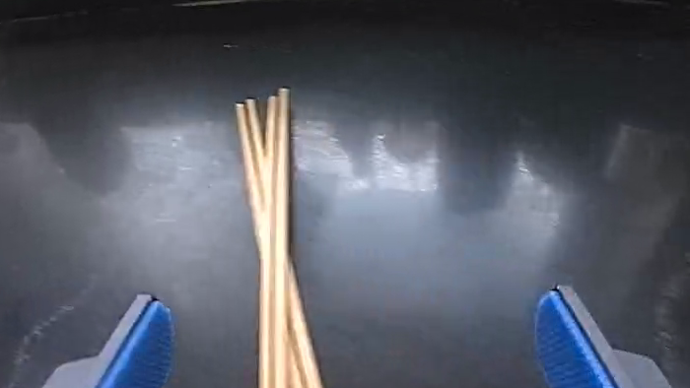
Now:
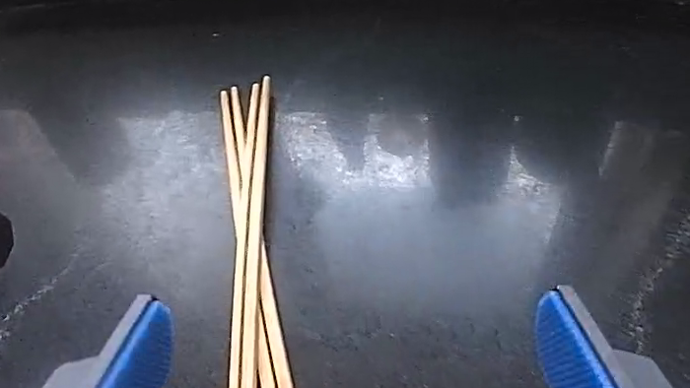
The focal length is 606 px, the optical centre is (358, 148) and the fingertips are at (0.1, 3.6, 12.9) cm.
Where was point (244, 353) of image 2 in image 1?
[275, 371]
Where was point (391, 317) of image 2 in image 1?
[420, 330]
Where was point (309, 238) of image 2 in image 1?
[335, 252]
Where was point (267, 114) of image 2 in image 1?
[286, 127]
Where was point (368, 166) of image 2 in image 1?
[389, 178]
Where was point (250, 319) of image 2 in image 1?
[280, 337]
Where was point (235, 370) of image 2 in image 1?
out of view
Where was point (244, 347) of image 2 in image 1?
[275, 365]
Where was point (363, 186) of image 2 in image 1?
[385, 198]
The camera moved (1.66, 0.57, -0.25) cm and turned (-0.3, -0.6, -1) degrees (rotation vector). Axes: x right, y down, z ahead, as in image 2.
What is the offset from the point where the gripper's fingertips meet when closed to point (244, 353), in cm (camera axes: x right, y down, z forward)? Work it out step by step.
In image 1: (275, 371)
Lens distortion: small
Without the rotation = (275, 371) rotated by (0.3, 0.6, 1) degrees = (278, 366)
Shift in x = 278 − 244 = 34 px
Pixels from centre = 278 − 358 = -80 px
Depth = (focal length × move right − pixels from centre × move ahead) ÷ shift = (606 × 1.66 − (-80) × (-0.25)) ÷ 34 = (1005.96 − 20) ÷ 34 = 985.96 ÷ 34 = 29.0 cm
Right of the camera ≈ -5.7 cm
Down from the camera ≈ 10.4 cm
From the fingertips = (right, down, depth) − fingertips = (-5.7, 10.4, 29.0) − (0.1, 3.6, 12.9) = (-5.8, 6.8, 16.1) cm
Would the fingertips close on that exact spot? no
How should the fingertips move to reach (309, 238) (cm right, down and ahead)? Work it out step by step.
In image 1: (335, 252)
Lens distortion: small
Without the rotation = (335, 252) rotated by (0.3, 0.6, 1) degrees = (340, 248)
Shift in x = 340 − 309 = 31 px
Pixels from centre = 340 − 358 = -18 px
Depth = (focal length × move right − pixels from centre × move ahead) ÷ shift = (606 × 1.66 − (-18) × (-0.25)) ÷ 31 = (1005.96 − 4.5) ÷ 31 = 1001.46 ÷ 31 = 32.3 cm
Right of the camera = (x − centre x) × depth ÷ focal length = (309 − 358) × 32.3 ÷ 606 = -2.6 cm
Down from the camera = (y − centre y) × depth ÷ focal length = (238 − 148) × 32.3 ÷ 606 = 4.8 cm
From the fingertips = (right, down, depth) − fingertips = (-2.6, 4.8, 32.3) − (0.1, 3.6, 12.9) = (-2.7, 1.2, 19.4) cm
Would the fingertips close on that exact spot? no
